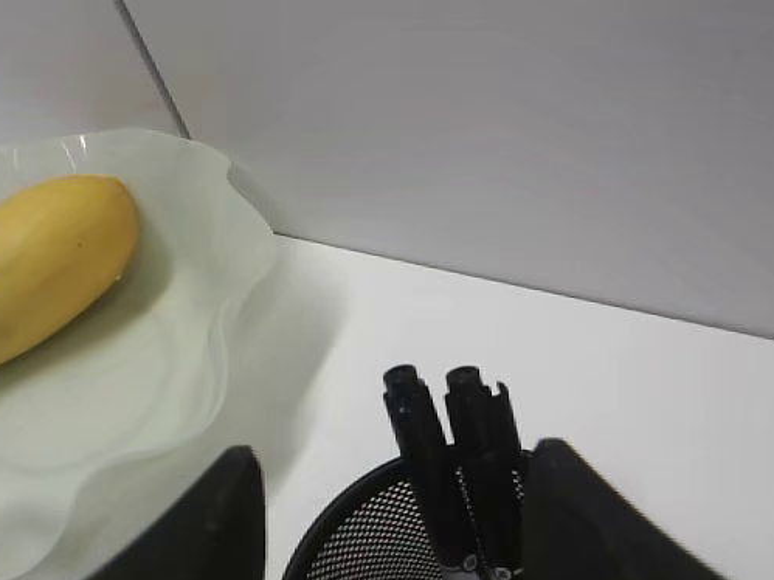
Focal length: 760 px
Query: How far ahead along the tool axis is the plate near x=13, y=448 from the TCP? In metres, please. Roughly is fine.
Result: Looks like 0.18 metres.
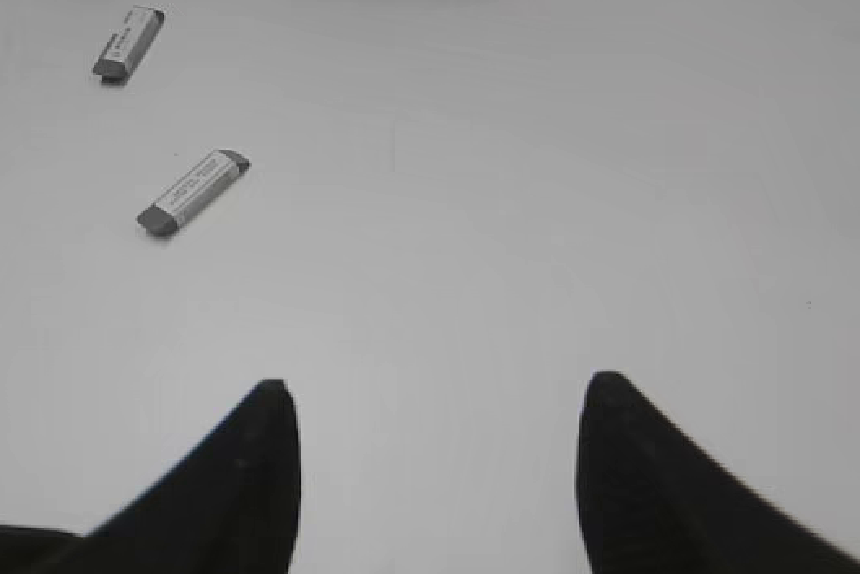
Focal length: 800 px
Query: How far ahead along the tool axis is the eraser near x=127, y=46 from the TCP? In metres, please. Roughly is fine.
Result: Looks like 0.38 metres.
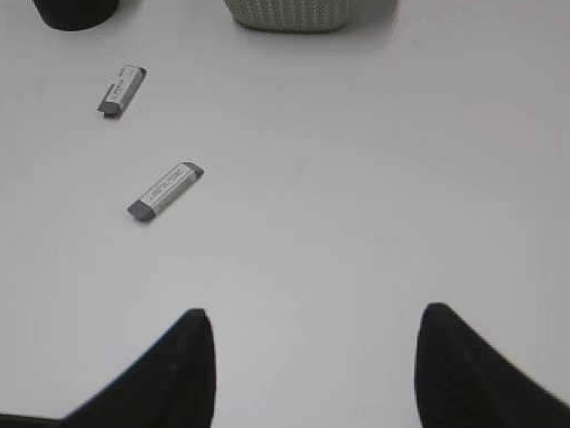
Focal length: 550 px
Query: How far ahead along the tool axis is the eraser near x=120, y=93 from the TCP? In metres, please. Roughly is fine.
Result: Looks like 0.38 metres.
